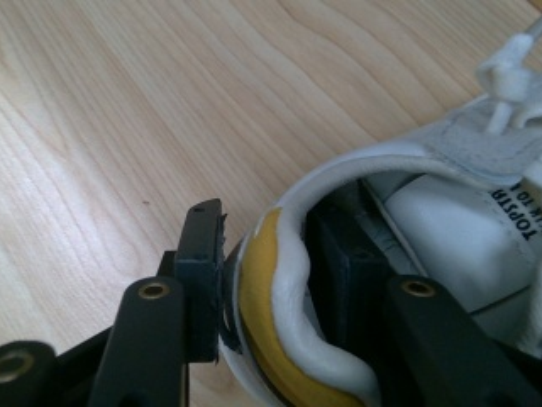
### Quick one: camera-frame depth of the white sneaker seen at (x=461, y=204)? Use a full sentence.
The white sneaker seen at (x=461, y=204) has a depth from the camera of 0.098 m.

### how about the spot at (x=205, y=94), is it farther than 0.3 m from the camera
no

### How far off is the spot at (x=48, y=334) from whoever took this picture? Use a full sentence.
The distance between the camera and the spot at (x=48, y=334) comes out to 0.120 m.

